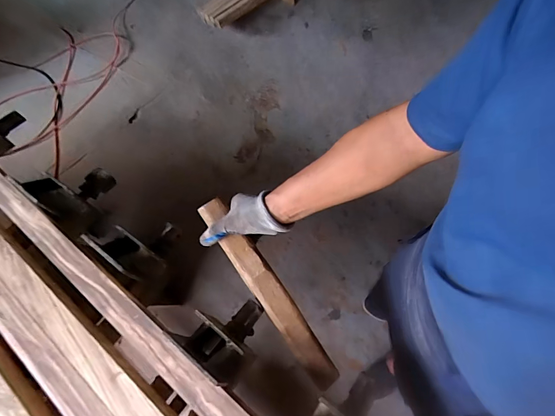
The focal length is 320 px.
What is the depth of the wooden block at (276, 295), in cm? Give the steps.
Opposite edges: (208, 201), (332, 384)
Real span ≈ 38.2 cm
Span in pixels = √((332 - 208)² + (384 - 201)²) = 221 px
Distance from the camera = focal length × real span / span in pixels = 320 × 38.2 / 221 = 55.3 cm
